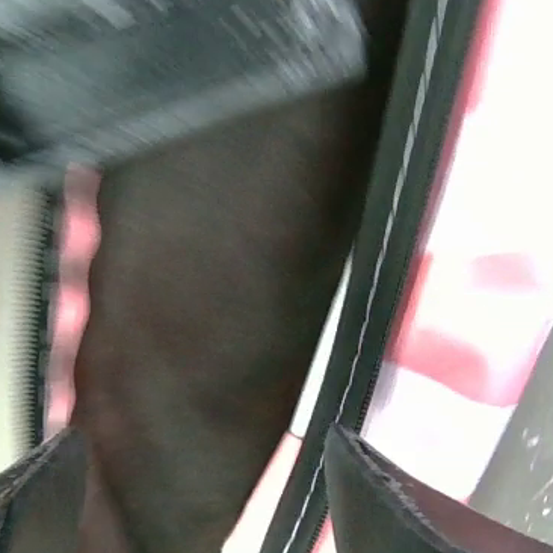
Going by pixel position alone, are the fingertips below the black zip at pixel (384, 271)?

yes

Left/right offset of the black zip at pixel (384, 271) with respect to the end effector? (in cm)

right: 5.1

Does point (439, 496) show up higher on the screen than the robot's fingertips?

no

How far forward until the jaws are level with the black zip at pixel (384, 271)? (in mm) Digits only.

50

